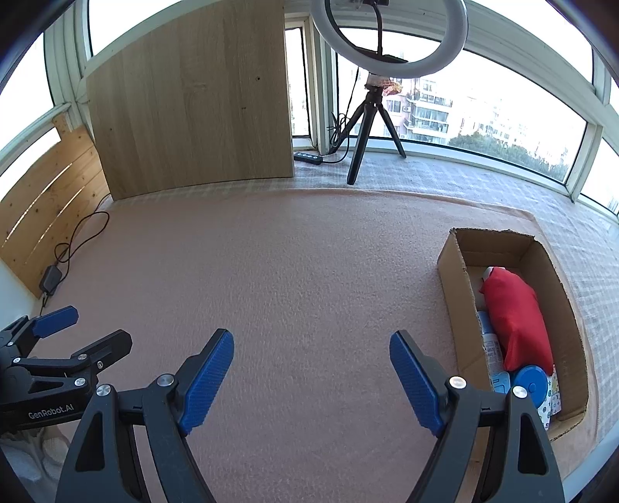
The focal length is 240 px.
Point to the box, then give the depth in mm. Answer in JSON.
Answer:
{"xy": [452, 279], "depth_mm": 235}

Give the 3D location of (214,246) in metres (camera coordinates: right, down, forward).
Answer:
(-0.146, -0.034, 0.341)

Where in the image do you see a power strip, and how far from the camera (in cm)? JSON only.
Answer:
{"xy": [307, 157], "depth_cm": 48.0}

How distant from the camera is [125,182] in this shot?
1.525 ft

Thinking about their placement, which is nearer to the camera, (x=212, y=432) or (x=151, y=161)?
(x=212, y=432)

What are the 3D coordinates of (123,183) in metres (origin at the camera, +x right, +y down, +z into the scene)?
(-0.505, -0.229, 0.466)

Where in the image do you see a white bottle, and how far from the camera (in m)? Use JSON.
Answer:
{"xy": [491, 348], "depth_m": 0.179}

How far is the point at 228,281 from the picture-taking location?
11.76 inches

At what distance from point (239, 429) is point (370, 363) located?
0.147 m

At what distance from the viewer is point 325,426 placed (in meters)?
0.186

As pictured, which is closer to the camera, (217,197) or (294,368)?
(294,368)

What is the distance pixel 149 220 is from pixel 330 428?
0.485m

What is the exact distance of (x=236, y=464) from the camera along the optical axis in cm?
16.2

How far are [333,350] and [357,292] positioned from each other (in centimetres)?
7.6

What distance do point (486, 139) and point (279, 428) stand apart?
75.1 centimetres

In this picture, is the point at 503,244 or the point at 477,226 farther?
the point at 477,226

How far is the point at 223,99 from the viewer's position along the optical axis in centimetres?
34.3

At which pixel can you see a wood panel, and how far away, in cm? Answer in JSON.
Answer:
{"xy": [193, 104], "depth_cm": 34.5}

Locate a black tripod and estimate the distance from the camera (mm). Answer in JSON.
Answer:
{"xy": [368, 128], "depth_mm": 370}

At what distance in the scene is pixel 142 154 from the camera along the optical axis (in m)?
0.416

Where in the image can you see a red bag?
(517, 313)

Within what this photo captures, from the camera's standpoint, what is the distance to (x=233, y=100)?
0.344 m

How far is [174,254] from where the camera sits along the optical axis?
338 mm
